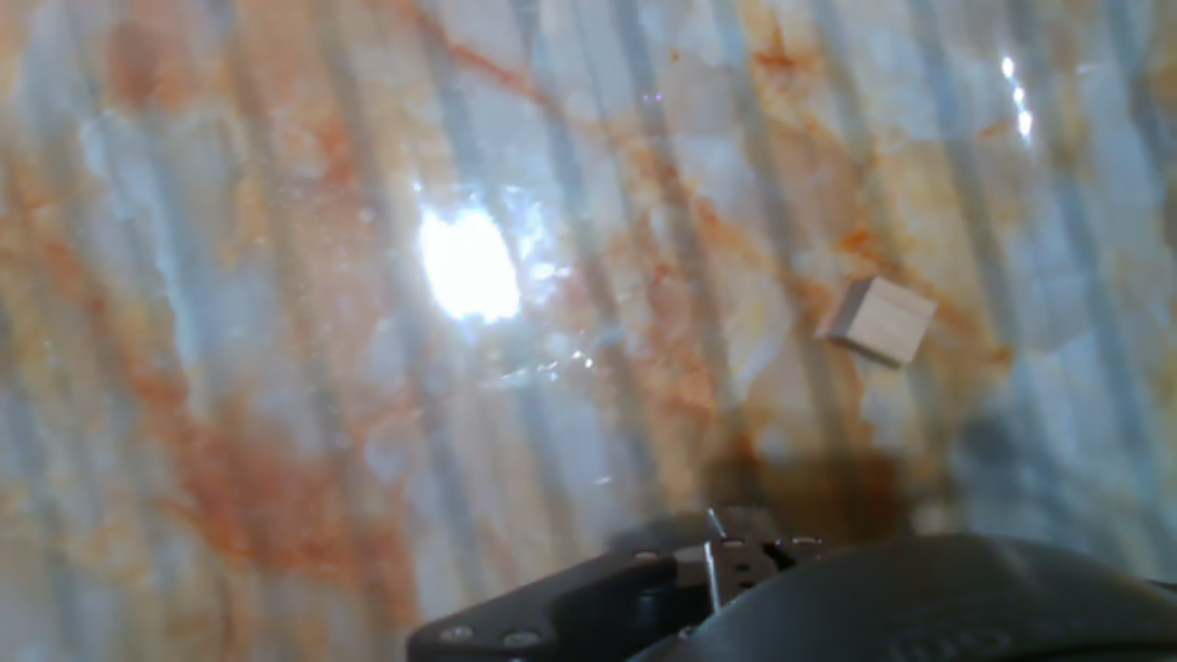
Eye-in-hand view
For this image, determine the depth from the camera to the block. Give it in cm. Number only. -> 36.3
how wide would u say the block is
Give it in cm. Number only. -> 3.6
